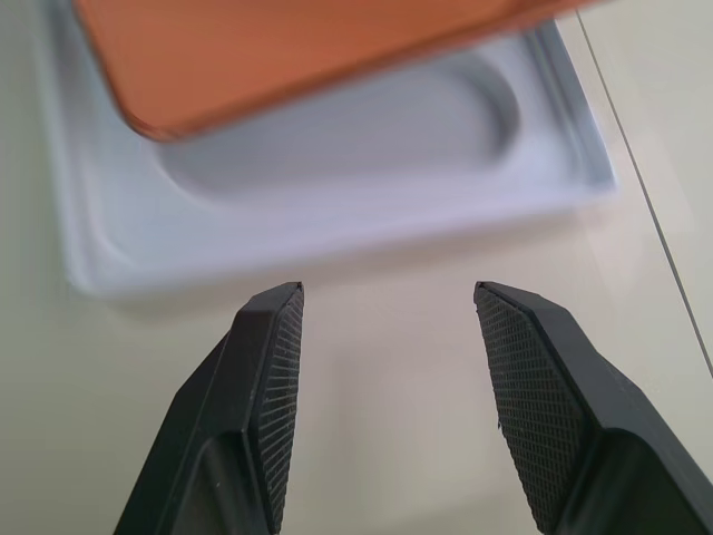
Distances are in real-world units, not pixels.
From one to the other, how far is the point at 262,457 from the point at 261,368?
0.013 metres

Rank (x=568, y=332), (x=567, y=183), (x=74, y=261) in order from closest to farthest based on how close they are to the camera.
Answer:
1. (x=568, y=332)
2. (x=74, y=261)
3. (x=567, y=183)

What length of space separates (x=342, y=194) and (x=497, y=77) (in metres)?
0.098

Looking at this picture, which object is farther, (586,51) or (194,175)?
(586,51)

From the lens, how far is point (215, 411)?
6.2 centimetres

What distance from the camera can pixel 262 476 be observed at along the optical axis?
6.3 centimetres

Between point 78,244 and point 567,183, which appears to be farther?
point 567,183

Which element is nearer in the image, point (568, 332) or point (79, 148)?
point (568, 332)

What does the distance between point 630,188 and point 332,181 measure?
13.9 centimetres

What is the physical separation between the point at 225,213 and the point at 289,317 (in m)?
0.073

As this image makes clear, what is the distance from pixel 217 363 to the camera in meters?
0.068

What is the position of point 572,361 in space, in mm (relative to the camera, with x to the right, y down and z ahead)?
(33, 14, 65)

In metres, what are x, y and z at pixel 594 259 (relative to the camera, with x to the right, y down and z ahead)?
(0.102, -0.003, 0.182)

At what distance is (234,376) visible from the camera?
0.217 ft

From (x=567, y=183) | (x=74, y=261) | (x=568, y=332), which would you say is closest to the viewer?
(x=568, y=332)

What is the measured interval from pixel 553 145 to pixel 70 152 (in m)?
0.187

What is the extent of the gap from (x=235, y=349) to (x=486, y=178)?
139 mm

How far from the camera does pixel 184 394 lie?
2.54 inches

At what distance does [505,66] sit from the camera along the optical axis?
198mm

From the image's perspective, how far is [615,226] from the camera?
0.190 m

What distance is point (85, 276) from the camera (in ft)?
0.432

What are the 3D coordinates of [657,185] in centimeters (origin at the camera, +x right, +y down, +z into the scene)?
(14.3, -3.8, 20.3)

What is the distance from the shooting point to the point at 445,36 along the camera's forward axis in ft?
0.415
